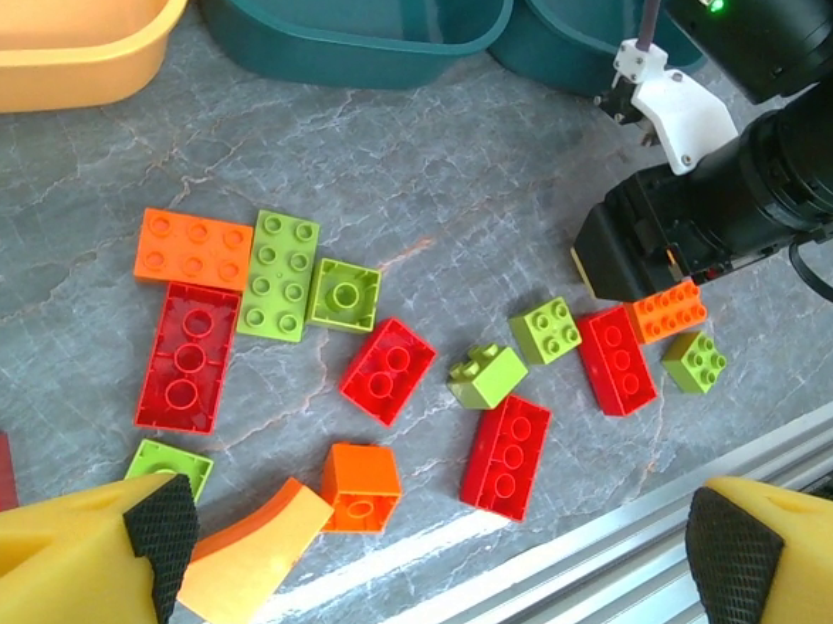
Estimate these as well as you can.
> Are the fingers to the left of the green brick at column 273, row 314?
no
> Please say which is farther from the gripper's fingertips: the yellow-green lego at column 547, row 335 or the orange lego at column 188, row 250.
the yellow-green lego
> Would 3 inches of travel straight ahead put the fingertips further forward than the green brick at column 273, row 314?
no
